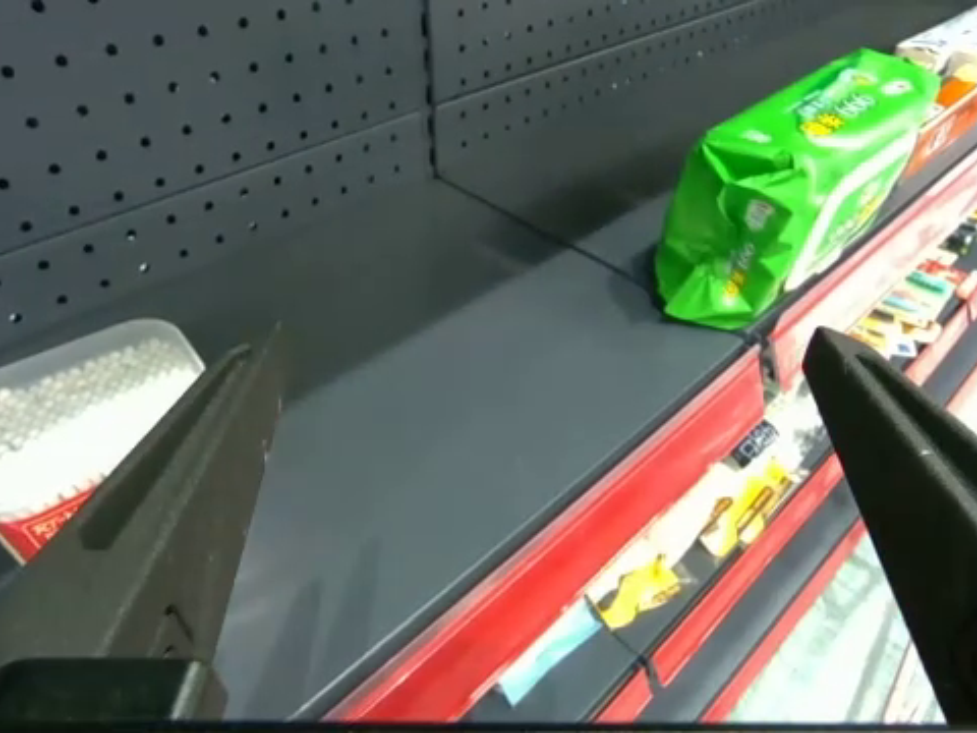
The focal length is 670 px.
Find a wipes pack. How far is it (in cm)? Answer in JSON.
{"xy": [786, 182], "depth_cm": 31.8}
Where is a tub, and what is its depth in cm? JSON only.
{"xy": [55, 426], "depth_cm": 24.5}
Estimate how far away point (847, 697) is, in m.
1.125
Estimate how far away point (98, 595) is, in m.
0.072
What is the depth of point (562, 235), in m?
0.478
